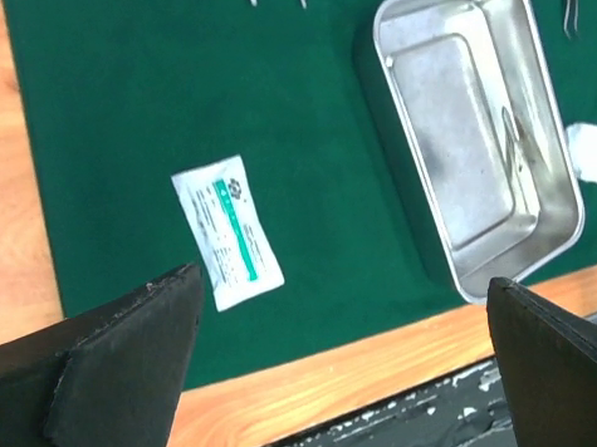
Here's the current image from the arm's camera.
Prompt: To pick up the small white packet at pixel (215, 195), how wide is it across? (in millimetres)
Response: Probably around 42 millimeters.

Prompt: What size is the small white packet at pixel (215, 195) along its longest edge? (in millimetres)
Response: 92 millimeters, roughly.

